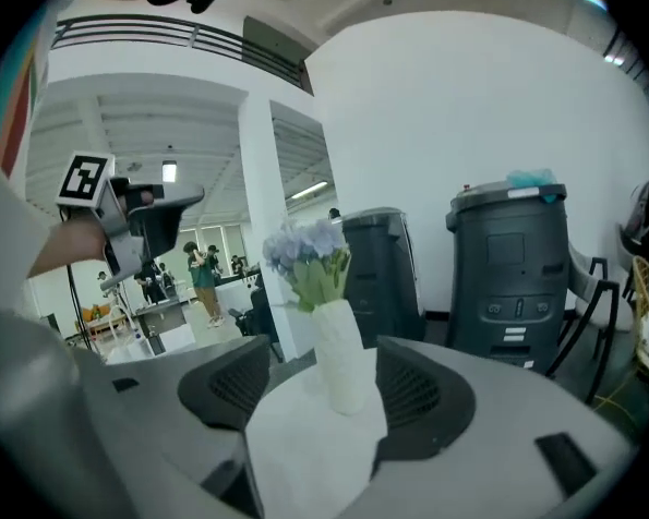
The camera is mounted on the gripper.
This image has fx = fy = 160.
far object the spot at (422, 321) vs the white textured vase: the spot at (422, 321)
